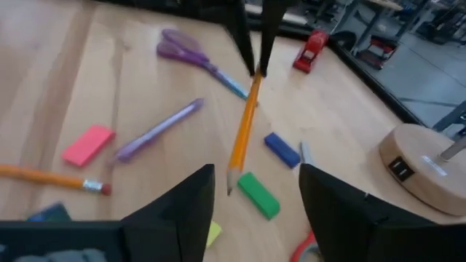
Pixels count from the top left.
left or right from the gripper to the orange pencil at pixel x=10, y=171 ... left
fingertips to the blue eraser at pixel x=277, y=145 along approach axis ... 167 mm
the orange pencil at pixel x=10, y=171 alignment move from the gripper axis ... left 182 mm, down 36 mm
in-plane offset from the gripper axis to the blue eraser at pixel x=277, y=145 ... right 42 mm, down 60 mm
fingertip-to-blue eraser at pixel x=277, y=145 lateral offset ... right 42 mm
